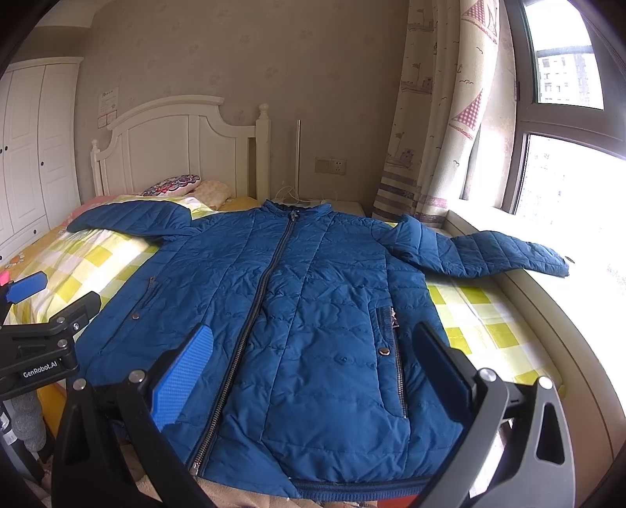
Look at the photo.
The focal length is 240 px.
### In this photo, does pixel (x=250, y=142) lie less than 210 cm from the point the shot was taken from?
yes

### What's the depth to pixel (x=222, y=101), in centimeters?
~111.5 cm

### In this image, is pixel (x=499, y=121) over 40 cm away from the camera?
yes

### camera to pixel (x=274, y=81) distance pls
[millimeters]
~1062 mm

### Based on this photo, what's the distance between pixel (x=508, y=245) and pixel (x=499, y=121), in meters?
~0.657 m

